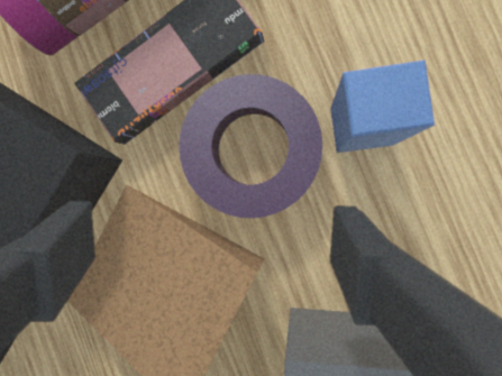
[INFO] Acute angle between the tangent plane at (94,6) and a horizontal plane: 80 deg
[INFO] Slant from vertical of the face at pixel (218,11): 90 deg
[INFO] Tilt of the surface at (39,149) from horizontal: 0 deg
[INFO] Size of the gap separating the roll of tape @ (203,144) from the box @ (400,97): 0.6 centimeters
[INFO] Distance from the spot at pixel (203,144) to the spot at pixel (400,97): 8.5 centimeters
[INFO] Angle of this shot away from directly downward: 6 deg
